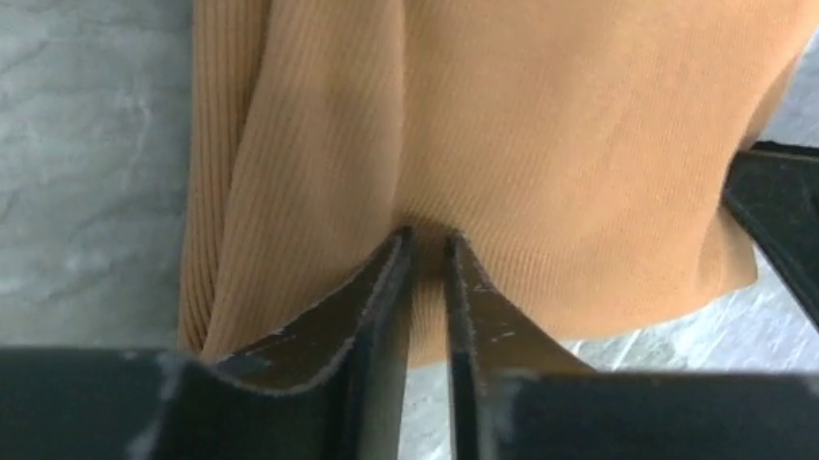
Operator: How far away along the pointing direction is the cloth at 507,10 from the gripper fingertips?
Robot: ~2.9 cm.
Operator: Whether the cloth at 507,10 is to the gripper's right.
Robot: Yes.
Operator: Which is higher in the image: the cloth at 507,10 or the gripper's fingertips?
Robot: The cloth at 507,10.
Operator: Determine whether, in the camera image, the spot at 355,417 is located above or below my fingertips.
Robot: Below.
